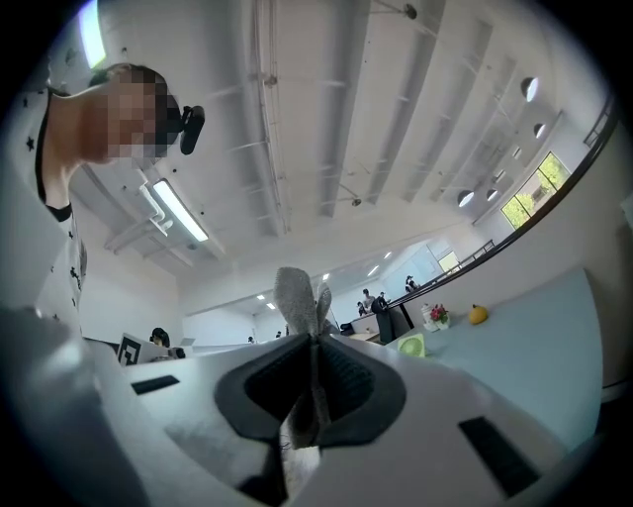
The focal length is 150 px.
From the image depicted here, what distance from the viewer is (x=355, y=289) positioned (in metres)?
5.28

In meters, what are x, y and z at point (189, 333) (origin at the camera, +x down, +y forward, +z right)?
(1.611, 2.330, -2.681)

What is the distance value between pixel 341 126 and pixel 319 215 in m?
2.05

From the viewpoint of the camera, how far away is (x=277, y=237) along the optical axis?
3.30 m

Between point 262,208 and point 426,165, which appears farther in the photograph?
point 426,165

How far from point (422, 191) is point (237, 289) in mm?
5599

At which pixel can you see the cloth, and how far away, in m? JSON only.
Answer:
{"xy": [299, 302], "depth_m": 0.109}

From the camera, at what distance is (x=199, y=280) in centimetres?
269.1

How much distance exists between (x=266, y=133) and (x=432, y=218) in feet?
16.12

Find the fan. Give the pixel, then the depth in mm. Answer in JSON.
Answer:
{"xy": [410, 345], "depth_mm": 514}

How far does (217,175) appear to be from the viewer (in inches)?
71.55

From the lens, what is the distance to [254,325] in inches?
190.92

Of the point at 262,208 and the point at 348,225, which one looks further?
the point at 348,225

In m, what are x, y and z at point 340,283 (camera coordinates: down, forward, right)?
(1.006, 5.373, 0.872)

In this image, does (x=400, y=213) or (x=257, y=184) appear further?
(x=400, y=213)

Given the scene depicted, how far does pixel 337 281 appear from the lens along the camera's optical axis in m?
5.41

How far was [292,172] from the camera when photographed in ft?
7.91

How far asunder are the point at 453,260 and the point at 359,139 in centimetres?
460.2

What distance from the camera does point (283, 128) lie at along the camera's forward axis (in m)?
1.71
